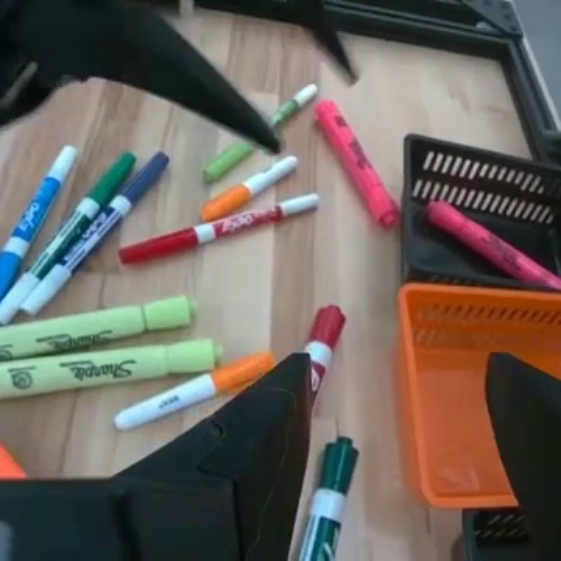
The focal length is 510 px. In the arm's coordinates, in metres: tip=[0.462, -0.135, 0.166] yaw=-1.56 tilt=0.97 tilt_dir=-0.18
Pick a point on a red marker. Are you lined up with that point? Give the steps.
Red marker: pixel (198, 234)
Where the gripper would land if lowered vertically: (279, 507)
Error right in the picture ≈ -0.064 m
Error up in the picture ≈ 0.154 m
Picture right, in the arm's axes = (cos(yaw), sin(yaw)) = (cos(-1.56), sin(-1.56)) = (0.011, -1.000)
Picture up, in the arm's axes = (-sin(yaw), cos(yaw)) = (1.000, 0.011)
Move = error right × picture right + error up × picture up = -0.064 × (0.011, -1.000) + 0.154 × (1.000, 0.011) = (0.153, 0.066) m
Target = tip + move = (0.462, -0.135) + (0.153, 0.066) = (0.615, -0.069) m
Length of the move = √(0.153² + 0.066²) = 0.167 m
Lined up (within 0.02 m)? 0.167 ≥ 0.02, so no
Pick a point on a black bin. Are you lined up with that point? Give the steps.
Black bin: pixel (541, 204)
Where the gripper would land if lowered vertically: (279, 507)
Error right in the picture ≈ 0.178 m
Error up in the picture ≈ 0.216 m
Picture right, in the arm's axes = (cos(yaw), sin(yaw)) = (cos(-1.56), sin(-1.56)) = (0.011, -1.000)
Picture up, in the arm's axes = (-sin(yaw), cos(yaw)) = (1.000, 0.011)
Move = error right × picture right + error up × picture up = 0.178 × (0.011, -1.000) + 0.216 × (1.000, 0.011) = (0.218, -0.176) m
Target = tip + move = (0.462, -0.135) + (0.218, -0.176) = (0.680, -0.311) m
Length of the move = √(0.218² + (-0.176)²) = 0.280 m
Lined up (within 0.02 m)? 0.280 ≥ 0.02, so no
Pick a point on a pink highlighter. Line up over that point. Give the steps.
Pink highlighter: pixel (510, 259)
Where the gripper would land if lowered vertically: (279, 507)
Error right in the picture ≈ 0.148 m
Error up in the picture ≈ 0.165 m
Picture right, in the arm's axes = (cos(yaw), sin(yaw)) = (cos(-1.56), sin(-1.56)) = (0.011, -1.000)
Picture up, in the arm's axes = (-sin(yaw), cos(yaw)) = (1.000, 0.011)
Move = error right × picture right + error up × picture up = 0.148 × (0.011, -1.000) + 0.165 × (1.000, 0.011) = (0.167, -0.146) m
Target = tip + move = (0.462, -0.135) + (0.167, -0.146) = (0.629, -0.281) m
Length of the move = √(0.167² + (-0.146)²) = 0.222 m
Lined up already (within 0.02 m)? 0.222 ≥ 0.02, so no
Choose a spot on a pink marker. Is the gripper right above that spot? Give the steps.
Pink marker: pixel (382, 204)
Where the gripper would land if lowered vertically: (279, 507)
Error right in the picture ≈ 0.054 m
Error up in the picture ≈ 0.197 m
Picture right, in the arm's axes = (cos(yaw), sin(yaw)) = (cos(-1.56), sin(-1.56)) = (0.011, -1.000)
Picture up, in the arm's axes = (-sin(yaw), cos(yaw)) = (1.000, 0.011)
Move = error right × picture right + error up × picture up = 0.054 × (0.011, -1.000) + 0.197 × (1.000, 0.011) = (0.198, -0.052) m
Target = tip + move = (0.462, -0.135) + (0.198, -0.052) = (0.660, -0.187) m
Length of the move = √(0.198² + (-0.052)²) = 0.205 m
Lined up (within 0.02 m)? 0.205 ≥ 0.02, so no
